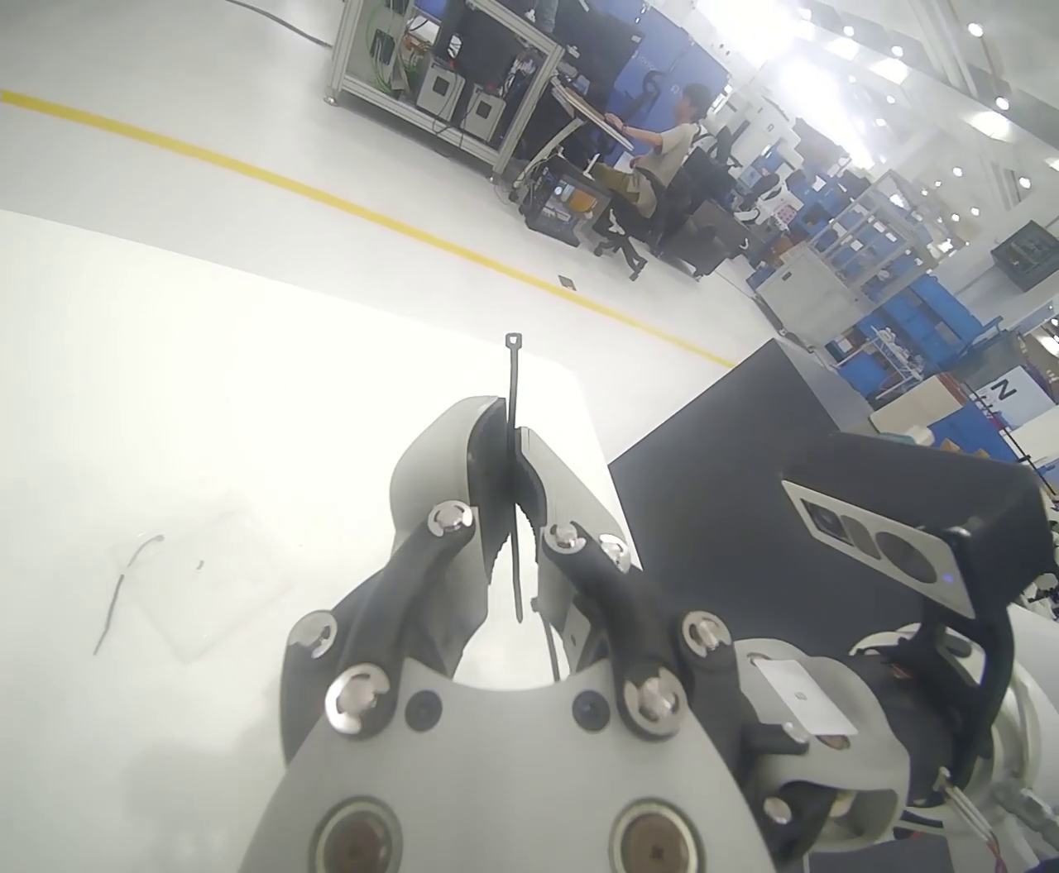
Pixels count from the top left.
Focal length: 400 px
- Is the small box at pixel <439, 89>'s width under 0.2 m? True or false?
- false
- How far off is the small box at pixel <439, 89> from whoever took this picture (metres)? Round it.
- about 2.4 m
